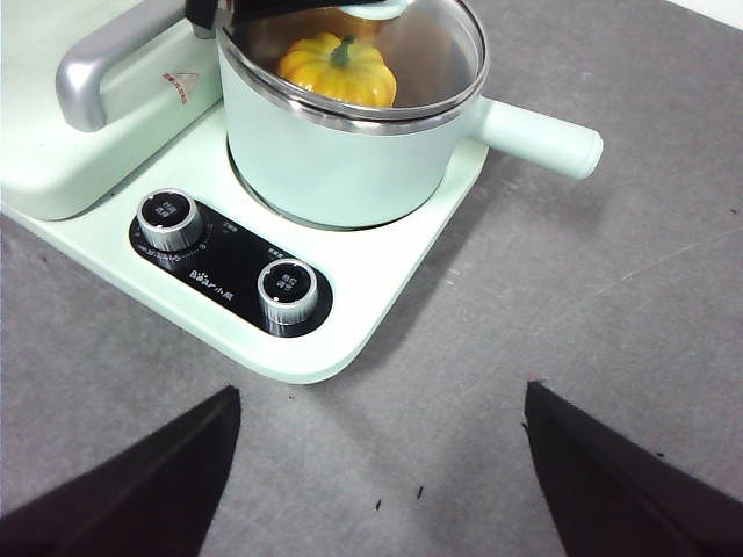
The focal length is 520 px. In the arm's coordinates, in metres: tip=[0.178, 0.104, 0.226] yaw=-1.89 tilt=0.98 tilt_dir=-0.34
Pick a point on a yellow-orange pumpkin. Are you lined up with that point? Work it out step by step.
Yellow-orange pumpkin: pixel (337, 69)
Where the gripper would land, going straight down: (360, 542)
Offset right in the image ≈ -0.027 m
Offset up in the image ≈ 0.257 m
Image right, in the arm's axes = (cos(yaw), sin(yaw)) = (cos(-1.89), sin(-1.89)) = (-0.314, -0.949)
Image up, in the arm's axes = (-sin(yaw), cos(yaw)) = (0.949, -0.314)
Move = offset right × image right + offset up × image up = -0.027 × (-0.314, -0.949) + 0.257 × (0.949, -0.314) = (0.252, -0.055) m
Target = tip + move = (0.178, 0.104) + (0.252, -0.055) = (0.430, 0.049) m
Length of the move = √(0.252² + (-0.055)²) = 0.258 m
Lined up (within 0.02 m)? 0.258 ≥ 0.02, so no
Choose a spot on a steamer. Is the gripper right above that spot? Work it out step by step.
Steamer: pixel (348, 151)
Where the gripper would land, going straight down: (360, 542)
Offset right in the image ≈ -0.015 m
Offset up in the image ≈ 0.164 m
Image right, in the arm's axes = (cos(yaw), sin(yaw)) = (cos(-1.89), sin(-1.89)) = (-0.314, -0.949)
Image up, in the arm's axes = (-sin(yaw), cos(yaw)) = (0.949, -0.314)
Move = offset right × image right + offset up × image up = -0.015 × (-0.314, -0.949) + 0.164 × (0.949, -0.314) = (0.160, -0.037) m
Target = tip + move = (0.178, 0.104) + (0.160, -0.037) = (0.338, 0.067) m
Length of the move = √(0.160² + (-0.037)²) = 0.164 m
Lined up (within 0.02 m)? 0.164 ≥ 0.02, so no
